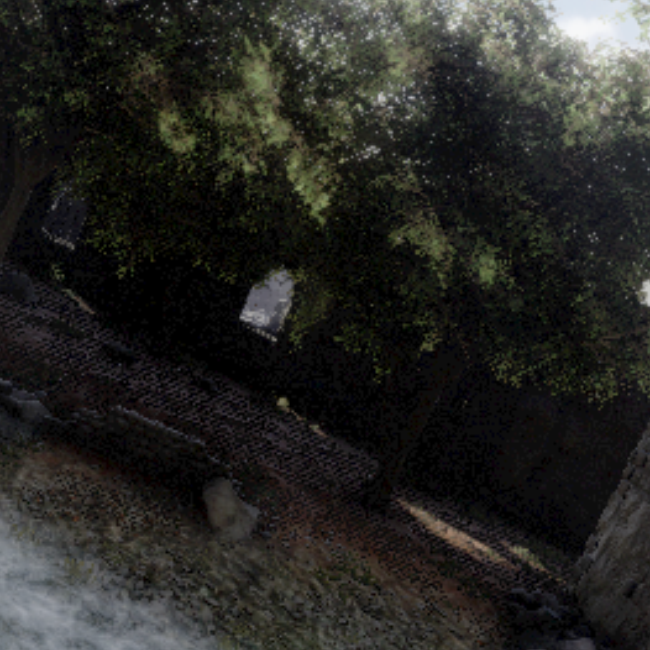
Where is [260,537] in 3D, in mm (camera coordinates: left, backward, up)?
(1199, -14178, -3949)

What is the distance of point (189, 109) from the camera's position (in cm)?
1297

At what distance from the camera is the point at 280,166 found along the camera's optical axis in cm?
2061

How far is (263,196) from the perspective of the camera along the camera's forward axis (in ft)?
58.5

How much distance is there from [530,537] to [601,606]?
337 inches

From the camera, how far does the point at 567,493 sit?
93.6 ft

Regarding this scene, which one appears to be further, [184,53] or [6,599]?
[184,53]

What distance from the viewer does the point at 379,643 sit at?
12948 millimetres

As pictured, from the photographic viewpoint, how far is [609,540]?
1921 centimetres

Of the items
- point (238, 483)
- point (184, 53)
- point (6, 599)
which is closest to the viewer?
point (6, 599)

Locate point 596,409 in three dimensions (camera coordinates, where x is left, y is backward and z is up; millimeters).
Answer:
(-9654, -28533, -3136)

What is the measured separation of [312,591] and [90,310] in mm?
15761

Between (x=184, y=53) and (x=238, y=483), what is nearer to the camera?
(x=238, y=483)

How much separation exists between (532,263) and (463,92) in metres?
3.97

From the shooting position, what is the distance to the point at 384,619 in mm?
13690

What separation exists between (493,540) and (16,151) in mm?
15750

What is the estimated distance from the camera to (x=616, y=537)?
18.8 meters

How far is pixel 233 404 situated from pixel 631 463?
1072cm

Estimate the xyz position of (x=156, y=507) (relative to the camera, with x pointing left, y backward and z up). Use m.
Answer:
(2.95, -13.45, -3.24)

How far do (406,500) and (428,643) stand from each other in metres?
7.69

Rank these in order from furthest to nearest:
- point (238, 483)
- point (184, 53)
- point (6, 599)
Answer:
point (184, 53) > point (238, 483) > point (6, 599)

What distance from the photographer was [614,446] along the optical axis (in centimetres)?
2850
